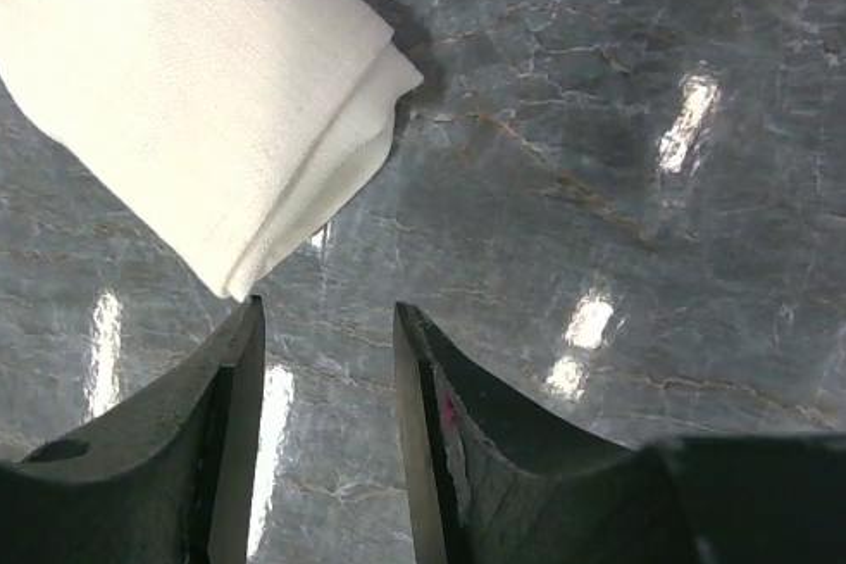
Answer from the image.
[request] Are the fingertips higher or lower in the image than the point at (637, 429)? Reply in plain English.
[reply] In the image, the fingertips appear higher than the point at (637, 429).
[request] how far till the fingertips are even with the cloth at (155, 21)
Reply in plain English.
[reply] The along-axis distance from the fingertips to the cloth works out to 2.2 in.
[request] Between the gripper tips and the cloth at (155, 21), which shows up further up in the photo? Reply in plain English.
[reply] In the photo, the cloth at (155, 21) appears further up.
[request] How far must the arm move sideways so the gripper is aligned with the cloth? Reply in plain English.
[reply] Lining my fingers up with the cloth takes a sideways move of 1.6 in left.
